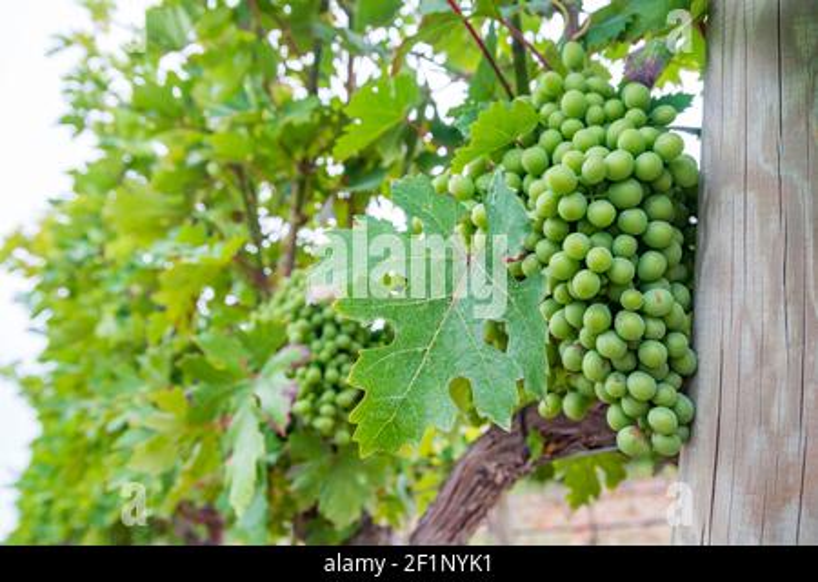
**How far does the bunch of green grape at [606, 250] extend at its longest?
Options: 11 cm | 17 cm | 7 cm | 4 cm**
17 cm

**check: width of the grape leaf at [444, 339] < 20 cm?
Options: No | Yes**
Yes

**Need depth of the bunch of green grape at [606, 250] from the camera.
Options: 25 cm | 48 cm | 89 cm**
48 cm

